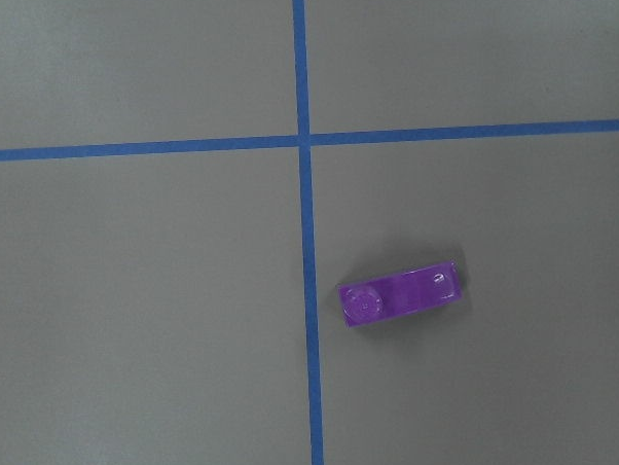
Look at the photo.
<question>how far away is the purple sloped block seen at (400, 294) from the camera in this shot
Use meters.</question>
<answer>0.352 m</answer>
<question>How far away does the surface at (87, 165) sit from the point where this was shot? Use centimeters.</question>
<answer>39.9 cm</answer>
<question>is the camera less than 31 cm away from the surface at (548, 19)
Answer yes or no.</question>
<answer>no</answer>
